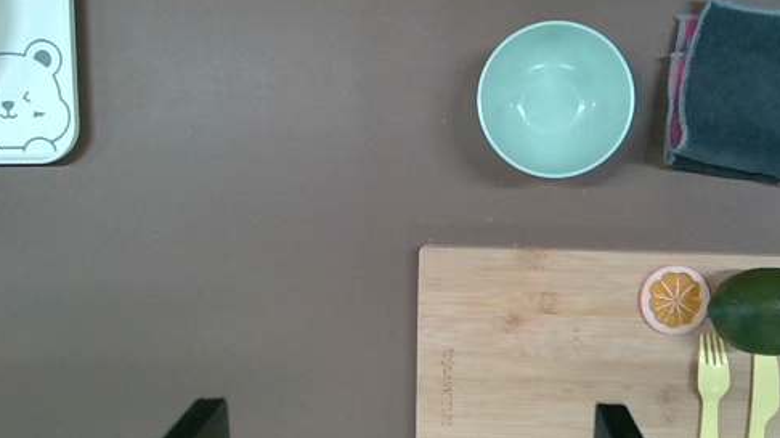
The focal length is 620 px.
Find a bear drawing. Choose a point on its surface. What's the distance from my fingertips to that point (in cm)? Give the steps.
Where the fingertips would meet: pixel (417, 418), depth: about 16.4 cm
Bear drawing: pixel (10, 108), depth: about 55.6 cm
Forward = object depth - fingertip depth = 55.6 - 16.4 = 39.2 cm
Right of the fingertips: about -39.4 cm
Down from the fingertips: about -13.6 cm
Straight-line distance = sqrt(forward^2 + right^2 + down^2) = sqrt(39.2^2 + (-39.4)^2 + (-13.6)^2) = 57.2 cm
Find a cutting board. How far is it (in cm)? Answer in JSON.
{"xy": [535, 334], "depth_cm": 52.5}
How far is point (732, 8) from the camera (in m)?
0.503
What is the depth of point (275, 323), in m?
0.555
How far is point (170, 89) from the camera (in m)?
0.550
